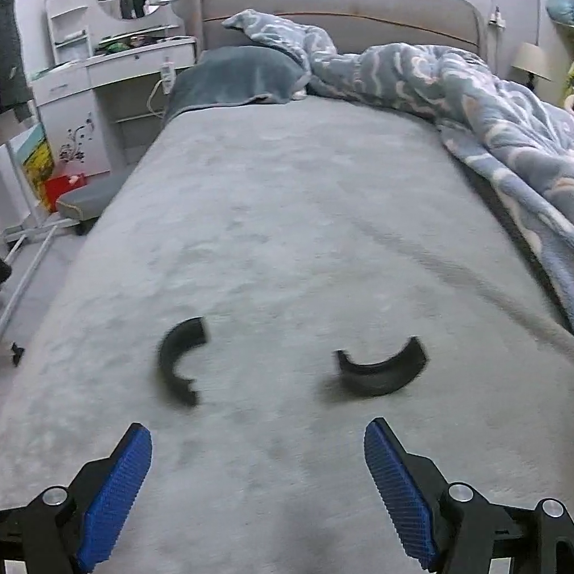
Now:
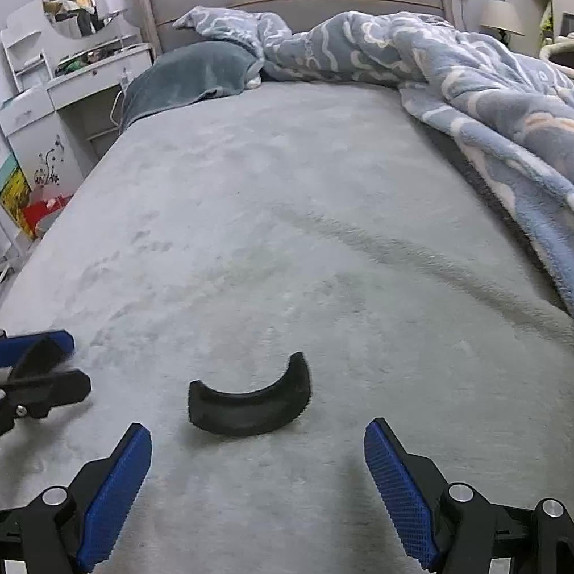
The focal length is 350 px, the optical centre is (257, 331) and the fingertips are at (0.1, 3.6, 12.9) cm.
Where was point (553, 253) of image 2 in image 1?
[567, 291]
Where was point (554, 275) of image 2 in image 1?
[567, 307]
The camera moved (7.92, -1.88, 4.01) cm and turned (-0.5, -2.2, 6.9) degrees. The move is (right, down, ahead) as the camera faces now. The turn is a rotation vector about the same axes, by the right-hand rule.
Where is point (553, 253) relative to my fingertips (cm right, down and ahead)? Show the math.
In image 1: (567, 291)
Lens distortion: too large to triangulate
Depth ≈ 15.7 cm
Right of the camera ≈ 18.6 cm
Down from the camera ≈ -4.9 cm
Offset = (right, down, depth) - fingertips = (18.6, -4.9, 15.7) - (0.1, 3.6, 12.9) = (18.5, -8.5, 2.8) cm
If I closed now, would that point be between the fingertips? no
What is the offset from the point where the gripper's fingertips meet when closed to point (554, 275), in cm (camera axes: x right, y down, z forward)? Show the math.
In image 1: (567, 307)
Lens distortion: too large to triangulate
Depth ≈ 15.6 cm
Right of the camera ≈ 18.5 cm
Down from the camera ≈ -3.5 cm
Offset = (right, down, depth) - fingertips = (18.5, -3.5, 15.6) - (0.1, 3.6, 12.9) = (18.4, -7.1, 2.7) cm
If I closed now, would that point be between the fingertips? no
